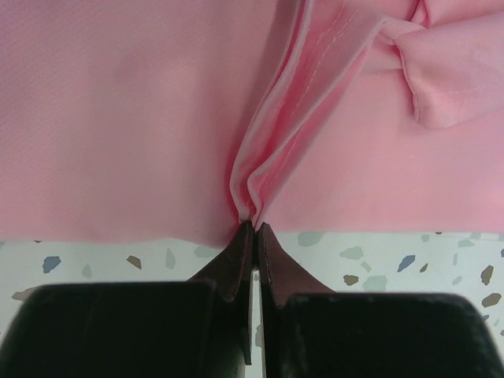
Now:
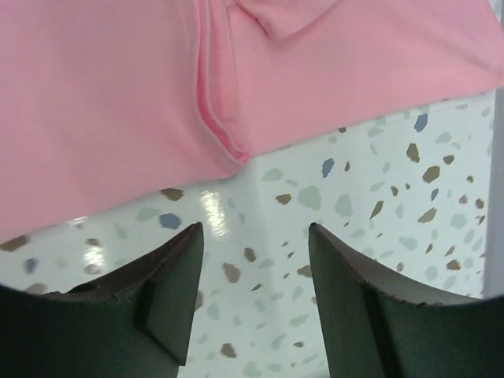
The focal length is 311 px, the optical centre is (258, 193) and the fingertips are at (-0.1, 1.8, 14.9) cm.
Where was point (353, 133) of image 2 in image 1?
[446, 238]
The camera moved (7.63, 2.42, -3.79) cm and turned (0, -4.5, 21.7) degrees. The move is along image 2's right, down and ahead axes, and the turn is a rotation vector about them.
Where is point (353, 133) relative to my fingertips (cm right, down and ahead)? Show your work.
Same point in image 1: (446, 238)
Lens distortion: small
Corrected for the turn = (446, 238) rotated by (0, 4.5, -21.7) degrees = (484, 159)
Disparity in x = 484 − 353 = 131 px
Pixels from centre = 484 − 258 = 226 px
Depth = (focal length × move right − pixels from centre × move ahead) / disparity = (311 × 7.63 − 226 × (-3.79)) / 131 = (2372.93 − (-856.54)) / 131 = 3229.47 / 131 = 24.7 cm
Right of the camera = (x − centre x) × depth / focal length = (353 − 258) × 24.7 / 311 = 7.5 cm
Down from the camera = (y − centre y) × depth / focal length = (133 − 193) × 24.7 / 311 = -4.8 cm
Offset = (right, down, depth) − fingertips = (7.5, -4.8, 24.7) − (-0.1, 1.8, 14.9) = (7.6, -6.6, 9.8) cm
Is that point where the fingertips would close? no
